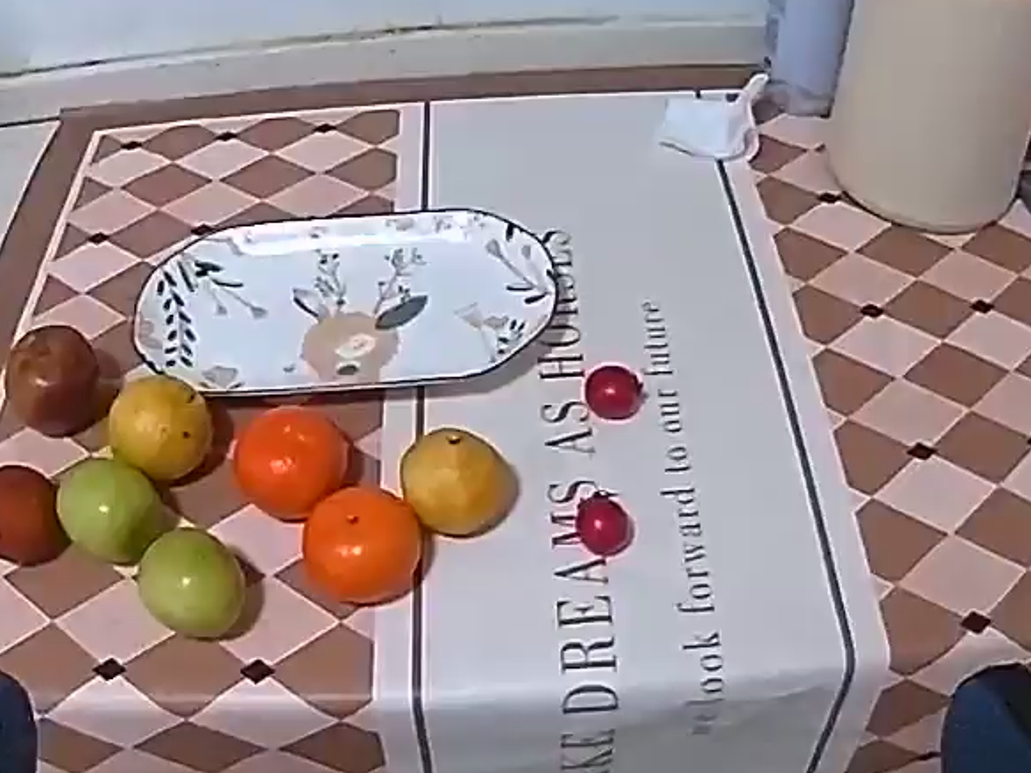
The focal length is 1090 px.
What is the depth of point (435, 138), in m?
0.859
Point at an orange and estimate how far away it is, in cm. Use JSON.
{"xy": [292, 460], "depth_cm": 59.0}
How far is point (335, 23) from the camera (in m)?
0.889
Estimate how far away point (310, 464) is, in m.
0.592
